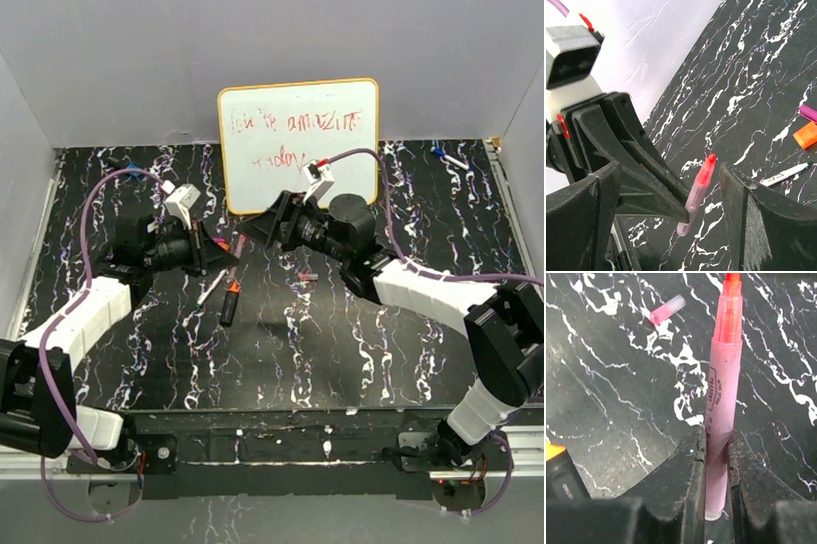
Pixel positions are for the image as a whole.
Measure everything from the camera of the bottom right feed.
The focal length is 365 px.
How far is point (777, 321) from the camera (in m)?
0.455
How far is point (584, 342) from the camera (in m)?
0.289
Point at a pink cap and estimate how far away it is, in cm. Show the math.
Location: (667, 311)
Opposite edges: (650, 322), (683, 297)
Span in pixels = sqrt((683 - 650)**2 + (322 - 297)**2) = 41 px
Real span ~ 4.1 cm
Depth = focal length * real span / span in pixels = 365 * 4.1 / 41 = 36.5 cm
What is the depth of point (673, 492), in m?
0.081
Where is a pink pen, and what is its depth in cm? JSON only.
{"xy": [723, 373], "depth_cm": 12.9}
